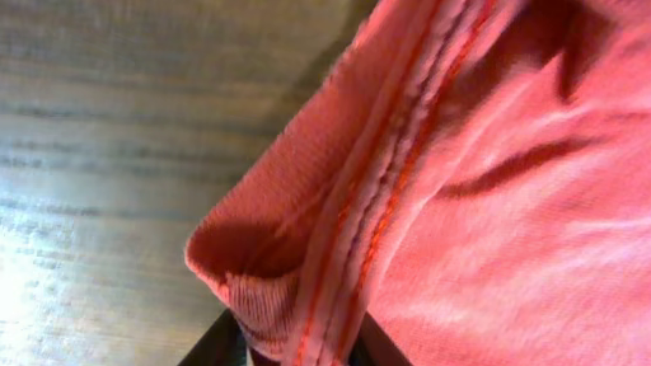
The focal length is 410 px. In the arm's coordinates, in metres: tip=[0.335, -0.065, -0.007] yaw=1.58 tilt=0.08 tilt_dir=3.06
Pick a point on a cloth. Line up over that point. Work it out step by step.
Cloth: at (468, 201)
Where the gripper would land: (292, 325)
Gap right in the picture ≈ 0.035 m
Gap up in the picture ≈ 0.032 m
Picture right, in the arm's axes = (cos(yaw), sin(yaw)) = (cos(1.58), sin(1.58)) = (-0.009, 1.000)
Picture up, in the arm's axes = (-sin(yaw), cos(yaw)) = (-1.000, -0.009)
Move = gap right · picture right + gap up · picture up = 0.035 · (-0.009, 1.000) + 0.032 · (-1.000, -0.009) = (-0.032, 0.035) m
Target = tip + move = (0.335, -0.065) + (-0.032, 0.035) = (0.303, -0.030) m
Distance to move = √((-0.032)² + 0.035²) = 0.047 m
Lined up already (within 0.02 m)? 0.047 ≥ 0.02, so no
